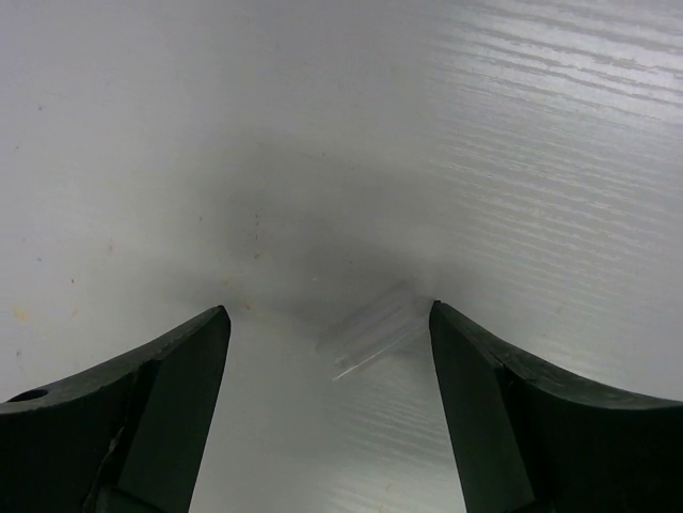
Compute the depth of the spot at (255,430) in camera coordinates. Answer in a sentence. In camera coordinates, the spot at (255,430) has a depth of 0.183 meters.
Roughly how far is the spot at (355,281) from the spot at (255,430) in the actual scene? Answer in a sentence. The 3D distance between the spot at (355,281) and the spot at (255,430) comes to 0.083 meters.
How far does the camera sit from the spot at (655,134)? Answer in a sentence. In this image, the depth of the spot at (655,134) is roughly 0.126 meters.
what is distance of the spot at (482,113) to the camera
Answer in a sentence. Relative to the camera, the spot at (482,113) sits at a depth of 0.134 meters.
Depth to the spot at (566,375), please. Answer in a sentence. The picture puts the spot at (566,375) at a depth of 0.084 meters.
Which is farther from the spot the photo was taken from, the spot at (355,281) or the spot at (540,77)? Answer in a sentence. Given the spot at (355,281) and the spot at (540,77), the farther one from the lens is the spot at (355,281).
